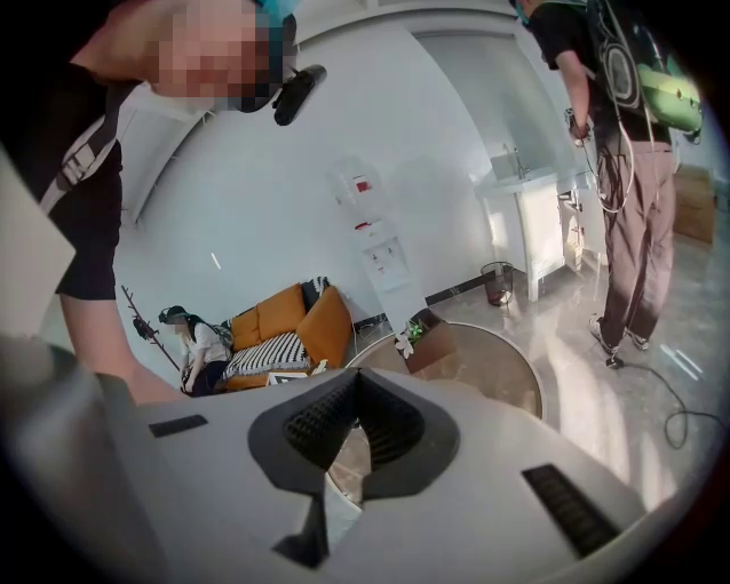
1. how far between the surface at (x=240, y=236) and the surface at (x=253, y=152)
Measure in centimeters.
75.9 cm
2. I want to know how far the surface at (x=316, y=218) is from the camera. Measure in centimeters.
127.6 cm
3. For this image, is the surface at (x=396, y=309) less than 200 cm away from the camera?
yep
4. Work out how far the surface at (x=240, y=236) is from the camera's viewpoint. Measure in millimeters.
1362 mm
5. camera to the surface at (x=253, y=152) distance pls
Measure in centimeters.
106.3 cm
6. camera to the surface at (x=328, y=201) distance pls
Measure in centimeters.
122.1 cm
